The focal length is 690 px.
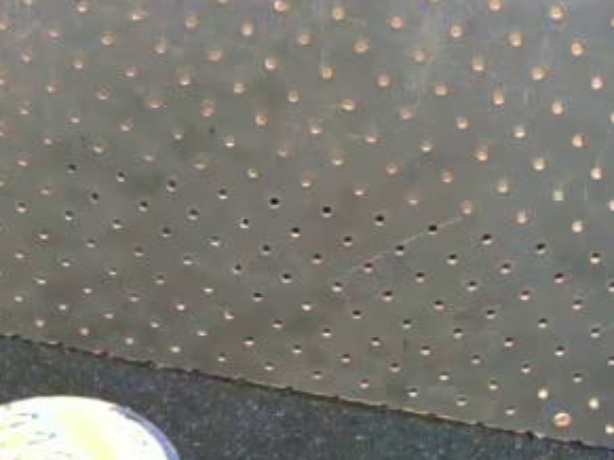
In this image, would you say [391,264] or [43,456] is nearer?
[43,456]

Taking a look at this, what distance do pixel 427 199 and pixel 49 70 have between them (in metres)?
0.190

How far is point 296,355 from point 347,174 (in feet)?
0.330

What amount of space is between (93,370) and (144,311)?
4.2 cm

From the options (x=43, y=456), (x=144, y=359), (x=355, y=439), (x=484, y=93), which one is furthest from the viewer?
(x=144, y=359)

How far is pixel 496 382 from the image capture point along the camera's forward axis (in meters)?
0.371

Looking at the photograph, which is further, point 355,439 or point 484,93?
point 355,439

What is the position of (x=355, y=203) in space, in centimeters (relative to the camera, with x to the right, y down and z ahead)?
(2.2, -1.2, 34.1)

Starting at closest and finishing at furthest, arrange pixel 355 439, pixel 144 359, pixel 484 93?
pixel 484 93 < pixel 355 439 < pixel 144 359

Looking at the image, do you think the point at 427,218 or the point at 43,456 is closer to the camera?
the point at 43,456

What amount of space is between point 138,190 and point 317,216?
9.0 centimetres

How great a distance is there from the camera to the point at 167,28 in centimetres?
31.6

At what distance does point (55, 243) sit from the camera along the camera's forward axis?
0.350 meters

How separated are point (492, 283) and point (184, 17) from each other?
19.3cm

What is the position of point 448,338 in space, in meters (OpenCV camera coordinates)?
(0.070, 0.056, 0.363)

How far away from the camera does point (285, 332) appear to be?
36.4 centimetres

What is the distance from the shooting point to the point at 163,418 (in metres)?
0.333

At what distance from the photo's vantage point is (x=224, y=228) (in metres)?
0.346

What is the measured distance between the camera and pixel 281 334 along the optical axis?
36.4 centimetres

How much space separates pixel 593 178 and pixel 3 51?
280mm

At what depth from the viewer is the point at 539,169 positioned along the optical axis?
1.101 ft

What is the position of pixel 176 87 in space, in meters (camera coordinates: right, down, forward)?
(-0.062, -0.067, 0.324)

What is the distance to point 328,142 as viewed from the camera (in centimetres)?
33.2
